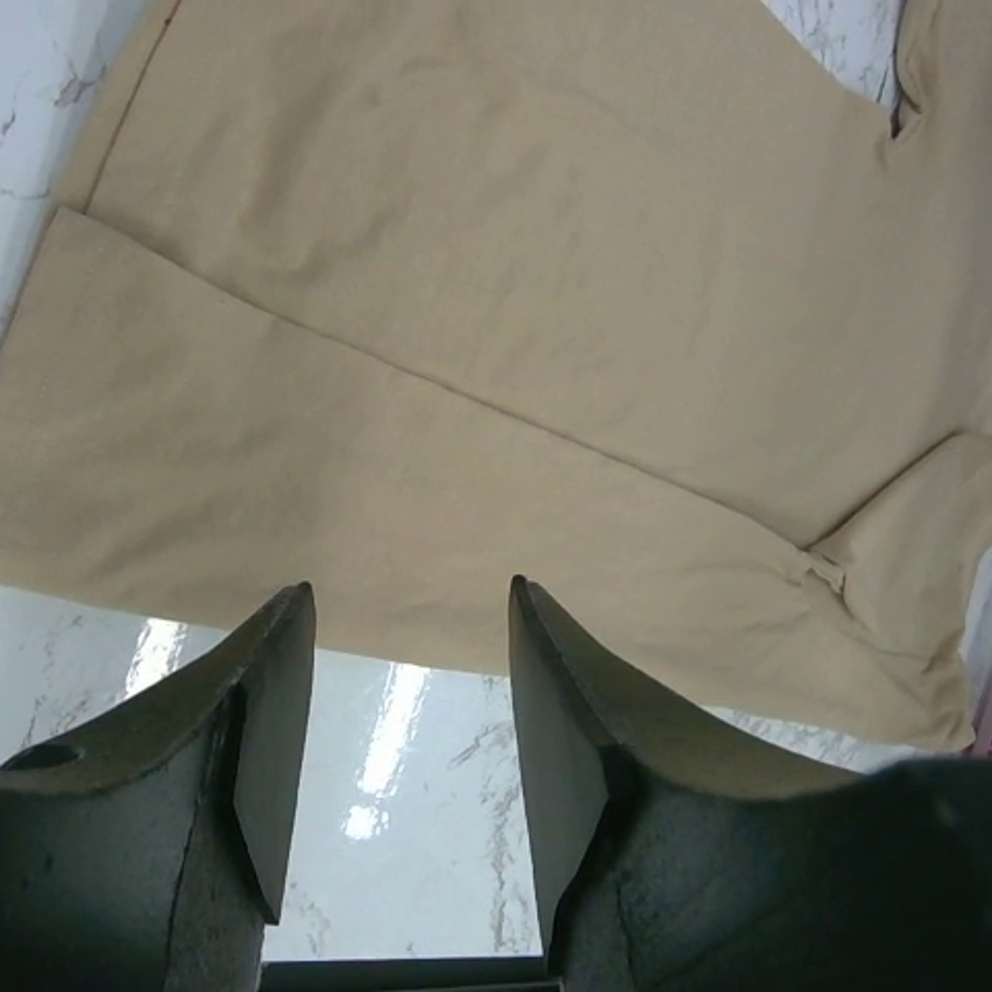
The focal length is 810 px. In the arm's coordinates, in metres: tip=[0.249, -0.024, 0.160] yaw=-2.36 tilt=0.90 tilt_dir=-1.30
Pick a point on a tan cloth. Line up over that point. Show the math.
Tan cloth: pixel (420, 300)
Spot straight below the gripper: (183, 506)
Gap right in the image ≈ 0.094 m
Gap up in the image ≈ 0.075 m
Image right, in the arm's axes = (cos(yaw), sin(yaw)) = (cos(-2.36), sin(-2.36)) = (-0.710, -0.704)
Image up, in the arm's axes = (-sin(yaw), cos(yaw)) = (0.704, -0.710)
Move = gap right · image right + gap up · image up = 0.094 · (-0.710, -0.704) + 0.075 · (0.704, -0.710) = (-0.014, -0.119) m
Goal = tip + move = (0.249, -0.024) + (-0.014, -0.119) = (0.235, -0.143) m
Distance to move = √((-0.014)² + (-0.119)²) = 0.120 m
Lined up to begin with (within 0.02 m)? 0.120 ≥ 0.02, so no
